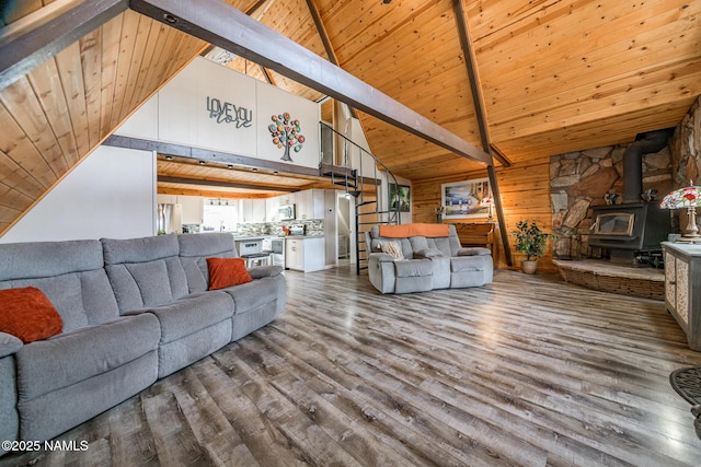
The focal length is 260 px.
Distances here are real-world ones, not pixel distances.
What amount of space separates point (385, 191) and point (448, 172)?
1671mm

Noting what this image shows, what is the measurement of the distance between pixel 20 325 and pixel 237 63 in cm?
785

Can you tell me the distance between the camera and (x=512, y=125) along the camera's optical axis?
4.38m

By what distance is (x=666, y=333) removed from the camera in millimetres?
2436

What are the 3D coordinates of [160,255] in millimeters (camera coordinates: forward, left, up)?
(2523, 1844, -213)

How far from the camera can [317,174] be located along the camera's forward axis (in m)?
5.28

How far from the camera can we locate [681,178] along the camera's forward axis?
349 centimetres

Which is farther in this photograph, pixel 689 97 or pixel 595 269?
pixel 595 269

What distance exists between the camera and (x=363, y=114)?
18.6 ft

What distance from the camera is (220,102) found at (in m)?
4.05

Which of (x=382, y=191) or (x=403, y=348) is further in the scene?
(x=382, y=191)

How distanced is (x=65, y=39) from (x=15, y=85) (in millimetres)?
337

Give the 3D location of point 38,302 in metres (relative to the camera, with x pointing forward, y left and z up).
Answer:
(1.62, 1.94, -0.43)

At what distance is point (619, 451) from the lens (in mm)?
1189

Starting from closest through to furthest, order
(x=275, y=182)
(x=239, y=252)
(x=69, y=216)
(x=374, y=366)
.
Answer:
(x=374, y=366) → (x=69, y=216) → (x=239, y=252) → (x=275, y=182)

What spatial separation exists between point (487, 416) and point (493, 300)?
2.50m

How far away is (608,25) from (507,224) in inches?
151

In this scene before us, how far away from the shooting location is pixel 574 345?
7.32 feet

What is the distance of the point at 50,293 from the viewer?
5.91 feet

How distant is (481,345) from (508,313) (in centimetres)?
108

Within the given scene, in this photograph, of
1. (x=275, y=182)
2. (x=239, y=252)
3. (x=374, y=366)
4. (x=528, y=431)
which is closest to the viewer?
(x=528, y=431)

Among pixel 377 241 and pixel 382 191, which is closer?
pixel 377 241

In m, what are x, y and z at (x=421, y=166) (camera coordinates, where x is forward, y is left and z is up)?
(6.37, -1.73, 1.64)
